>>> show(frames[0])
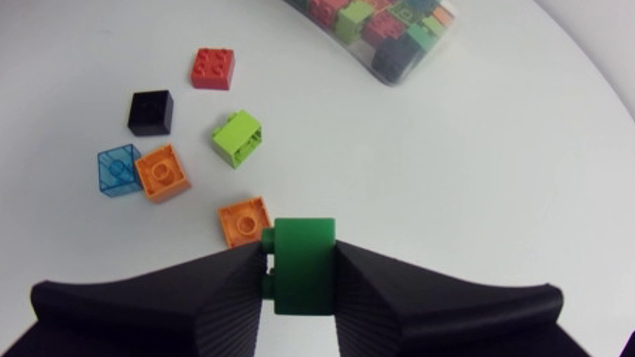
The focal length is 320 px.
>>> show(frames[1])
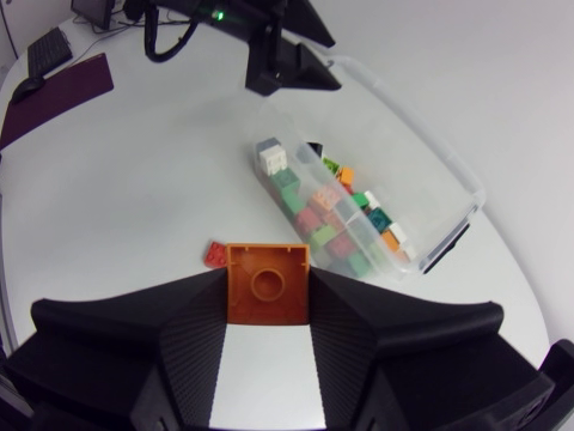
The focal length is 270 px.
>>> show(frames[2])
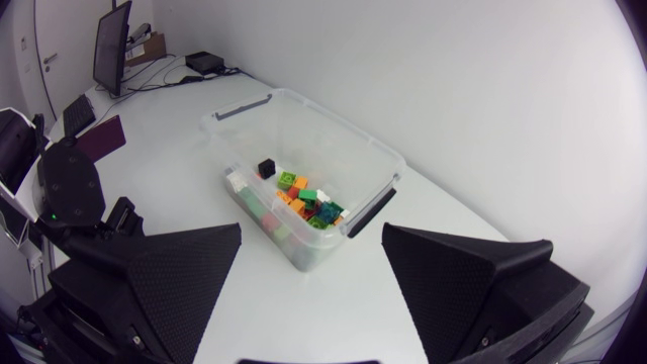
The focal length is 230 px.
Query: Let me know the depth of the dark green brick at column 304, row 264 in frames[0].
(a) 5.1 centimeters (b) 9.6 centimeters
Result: (b)
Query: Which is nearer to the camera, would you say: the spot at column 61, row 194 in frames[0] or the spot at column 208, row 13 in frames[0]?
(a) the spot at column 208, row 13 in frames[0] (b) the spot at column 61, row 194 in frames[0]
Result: (b)
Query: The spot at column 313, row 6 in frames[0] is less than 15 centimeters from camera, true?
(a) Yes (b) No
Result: (b)
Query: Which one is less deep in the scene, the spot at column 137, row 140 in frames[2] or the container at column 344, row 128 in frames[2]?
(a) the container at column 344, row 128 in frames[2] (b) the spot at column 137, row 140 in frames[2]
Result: (a)
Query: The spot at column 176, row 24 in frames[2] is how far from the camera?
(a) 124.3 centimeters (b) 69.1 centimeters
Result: (a)
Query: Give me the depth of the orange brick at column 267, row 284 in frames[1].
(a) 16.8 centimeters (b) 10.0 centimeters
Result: (b)
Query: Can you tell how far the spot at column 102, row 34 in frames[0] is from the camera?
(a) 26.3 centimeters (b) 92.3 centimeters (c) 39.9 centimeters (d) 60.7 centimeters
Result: (a)
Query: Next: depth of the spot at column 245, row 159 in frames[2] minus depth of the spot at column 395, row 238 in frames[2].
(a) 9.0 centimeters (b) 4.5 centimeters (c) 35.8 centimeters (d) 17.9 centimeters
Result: (c)
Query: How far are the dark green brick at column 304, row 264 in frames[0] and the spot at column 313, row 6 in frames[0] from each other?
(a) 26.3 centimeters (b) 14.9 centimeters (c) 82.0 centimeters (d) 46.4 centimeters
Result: (a)
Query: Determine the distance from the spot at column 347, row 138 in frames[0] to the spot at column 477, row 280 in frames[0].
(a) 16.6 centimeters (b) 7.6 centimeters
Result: (a)
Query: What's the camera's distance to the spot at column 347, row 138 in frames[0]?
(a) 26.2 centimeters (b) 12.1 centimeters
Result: (a)
